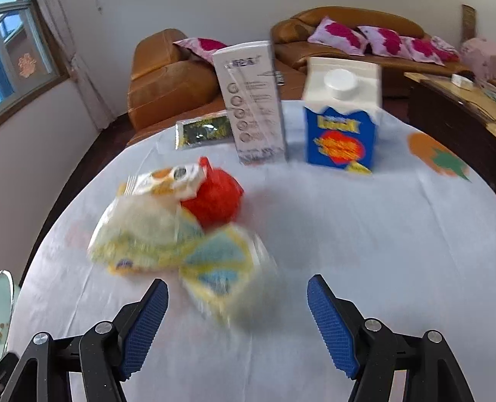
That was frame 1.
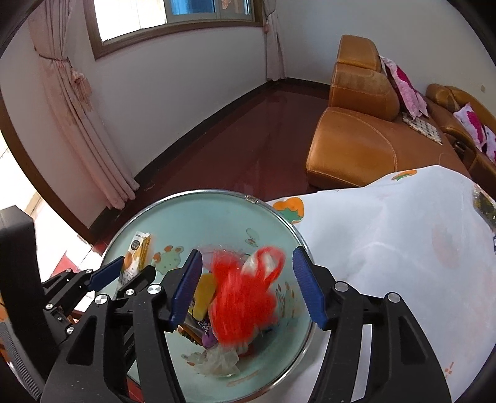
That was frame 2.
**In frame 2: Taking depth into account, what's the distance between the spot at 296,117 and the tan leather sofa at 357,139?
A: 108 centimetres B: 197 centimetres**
A

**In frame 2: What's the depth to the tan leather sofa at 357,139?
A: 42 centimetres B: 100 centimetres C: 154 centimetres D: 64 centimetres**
D

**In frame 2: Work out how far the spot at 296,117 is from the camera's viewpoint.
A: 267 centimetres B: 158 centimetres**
B

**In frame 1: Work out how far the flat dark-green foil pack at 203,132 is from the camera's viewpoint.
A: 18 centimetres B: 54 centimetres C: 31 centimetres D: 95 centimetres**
C

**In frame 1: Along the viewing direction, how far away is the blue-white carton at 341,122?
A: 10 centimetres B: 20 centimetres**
B

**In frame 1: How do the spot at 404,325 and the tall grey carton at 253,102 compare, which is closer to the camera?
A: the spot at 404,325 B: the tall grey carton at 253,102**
A

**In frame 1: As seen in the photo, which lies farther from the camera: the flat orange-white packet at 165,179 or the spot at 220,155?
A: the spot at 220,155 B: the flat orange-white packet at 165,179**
A

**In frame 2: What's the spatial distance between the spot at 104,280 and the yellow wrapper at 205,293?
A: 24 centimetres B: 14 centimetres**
B

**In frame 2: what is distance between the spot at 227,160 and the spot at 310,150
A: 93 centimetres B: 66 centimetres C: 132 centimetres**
B

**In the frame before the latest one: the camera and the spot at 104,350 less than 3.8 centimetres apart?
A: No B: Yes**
A

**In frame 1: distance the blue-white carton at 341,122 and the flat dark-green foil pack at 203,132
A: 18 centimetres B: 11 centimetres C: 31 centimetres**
A

